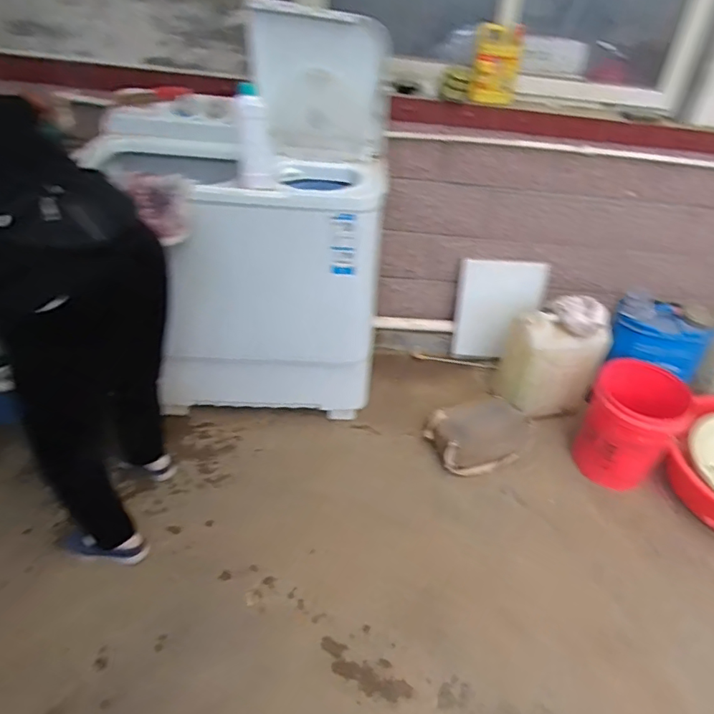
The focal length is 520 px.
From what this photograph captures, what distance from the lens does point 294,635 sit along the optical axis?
1371 mm

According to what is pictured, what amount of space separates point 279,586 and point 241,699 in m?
0.28

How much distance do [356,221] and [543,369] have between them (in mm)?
826

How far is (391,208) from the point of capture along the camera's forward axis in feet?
6.45

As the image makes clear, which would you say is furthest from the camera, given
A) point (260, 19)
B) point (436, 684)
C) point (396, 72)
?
point (396, 72)

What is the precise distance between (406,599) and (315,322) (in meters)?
0.94

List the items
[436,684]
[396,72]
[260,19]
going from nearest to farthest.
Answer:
[436,684] < [260,19] < [396,72]

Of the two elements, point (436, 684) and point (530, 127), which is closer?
point (436, 684)

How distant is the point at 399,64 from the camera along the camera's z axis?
1715mm

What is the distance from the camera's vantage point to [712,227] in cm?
191.9

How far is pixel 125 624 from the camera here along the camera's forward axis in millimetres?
1430

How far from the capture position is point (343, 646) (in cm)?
134.4

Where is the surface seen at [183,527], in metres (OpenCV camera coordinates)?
(-0.521, 0.529, 1.669)

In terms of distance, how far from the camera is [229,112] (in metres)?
1.64

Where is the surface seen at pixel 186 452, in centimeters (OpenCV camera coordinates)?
(-57.5, 33.5, 188.1)

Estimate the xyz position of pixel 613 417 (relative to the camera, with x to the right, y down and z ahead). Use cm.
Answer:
(82.1, 19.4, 154.6)

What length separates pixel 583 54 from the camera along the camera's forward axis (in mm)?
1872

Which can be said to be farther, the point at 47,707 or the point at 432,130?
the point at 432,130

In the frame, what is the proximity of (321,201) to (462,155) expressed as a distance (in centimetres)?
63.5

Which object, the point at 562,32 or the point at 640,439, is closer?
the point at 640,439

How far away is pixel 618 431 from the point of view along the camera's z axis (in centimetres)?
157.5

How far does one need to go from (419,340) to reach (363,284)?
0.61 metres

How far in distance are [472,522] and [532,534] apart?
20.8cm
